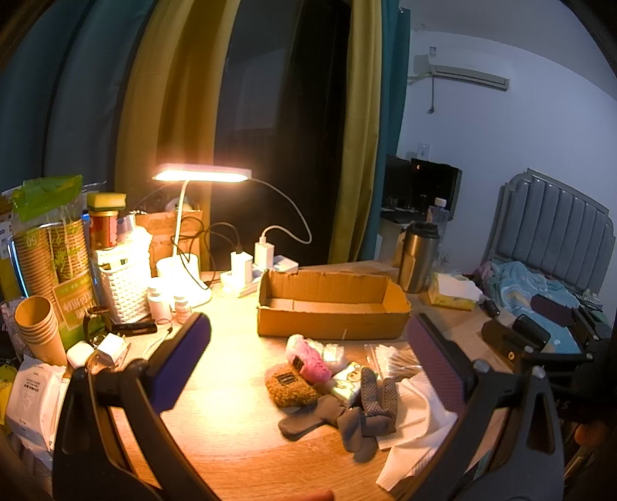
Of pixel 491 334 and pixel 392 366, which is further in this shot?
pixel 392 366

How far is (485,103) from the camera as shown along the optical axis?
4.425ft

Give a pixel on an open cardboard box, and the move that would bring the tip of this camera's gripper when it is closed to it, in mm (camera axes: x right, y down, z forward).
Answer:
(332, 305), offset (52, 79, 345)

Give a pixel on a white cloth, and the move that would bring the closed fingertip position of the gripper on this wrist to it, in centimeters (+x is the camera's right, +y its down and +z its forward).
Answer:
(415, 424), offset (14.0, 19.1, 8.9)

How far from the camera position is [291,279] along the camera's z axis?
1.521ft

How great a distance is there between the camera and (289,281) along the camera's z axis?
0.464 m

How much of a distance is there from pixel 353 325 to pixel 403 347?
0.358ft

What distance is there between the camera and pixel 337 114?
1.029 metres

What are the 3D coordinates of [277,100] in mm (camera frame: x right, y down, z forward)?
(-131, -675, 913)

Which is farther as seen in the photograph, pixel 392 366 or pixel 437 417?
pixel 392 366

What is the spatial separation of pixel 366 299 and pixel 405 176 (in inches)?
59.49

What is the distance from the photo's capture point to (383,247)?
1.354m

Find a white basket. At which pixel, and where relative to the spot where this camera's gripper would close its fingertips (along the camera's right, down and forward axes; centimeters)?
(123, 287), offset (-29.9, 2.7, 16.6)

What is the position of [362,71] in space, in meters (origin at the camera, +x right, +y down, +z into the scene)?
(0.255, -0.816, 0.839)

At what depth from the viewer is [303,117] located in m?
1.031

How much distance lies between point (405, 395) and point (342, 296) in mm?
255

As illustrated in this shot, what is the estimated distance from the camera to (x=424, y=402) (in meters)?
0.245

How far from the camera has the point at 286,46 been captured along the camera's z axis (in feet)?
2.716

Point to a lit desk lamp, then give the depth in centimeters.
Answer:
(200, 177), 30.4 centimeters

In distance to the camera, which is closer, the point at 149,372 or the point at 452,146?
the point at 149,372

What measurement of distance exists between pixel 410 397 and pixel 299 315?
0.668 feet
